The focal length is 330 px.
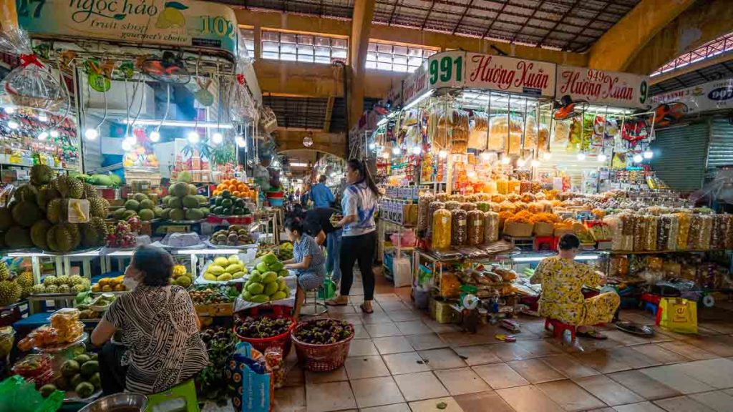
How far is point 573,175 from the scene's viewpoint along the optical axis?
7.51 meters

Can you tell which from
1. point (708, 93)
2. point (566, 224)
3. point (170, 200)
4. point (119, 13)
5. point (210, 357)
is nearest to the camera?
point (210, 357)

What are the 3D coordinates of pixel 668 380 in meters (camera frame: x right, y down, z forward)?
(2.94, 1.69, 3.17)

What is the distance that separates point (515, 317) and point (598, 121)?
13.4 feet

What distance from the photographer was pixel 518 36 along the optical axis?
37.9 feet

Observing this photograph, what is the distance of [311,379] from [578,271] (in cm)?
313

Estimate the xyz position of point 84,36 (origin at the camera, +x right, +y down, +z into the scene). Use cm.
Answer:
(-280, -168, 324)

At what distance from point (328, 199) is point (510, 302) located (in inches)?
178

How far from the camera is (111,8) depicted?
326 centimetres

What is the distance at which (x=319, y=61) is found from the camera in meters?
12.0

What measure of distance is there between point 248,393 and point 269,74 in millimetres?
10893

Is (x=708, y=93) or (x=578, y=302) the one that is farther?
(x=708, y=93)

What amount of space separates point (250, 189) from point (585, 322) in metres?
5.15

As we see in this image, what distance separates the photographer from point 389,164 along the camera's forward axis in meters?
9.73

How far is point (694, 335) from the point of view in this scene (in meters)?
4.16

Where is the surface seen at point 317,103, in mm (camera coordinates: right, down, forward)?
(-2169, -4544, 14422)

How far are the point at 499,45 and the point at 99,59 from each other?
469 inches

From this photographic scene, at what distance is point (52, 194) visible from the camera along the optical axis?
276cm

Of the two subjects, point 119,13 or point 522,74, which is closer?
point 119,13

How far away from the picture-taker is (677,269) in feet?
17.3

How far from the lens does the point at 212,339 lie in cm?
298

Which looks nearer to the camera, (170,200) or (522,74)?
(170,200)

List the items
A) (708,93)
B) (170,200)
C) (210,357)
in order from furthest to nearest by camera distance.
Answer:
(708,93)
(170,200)
(210,357)
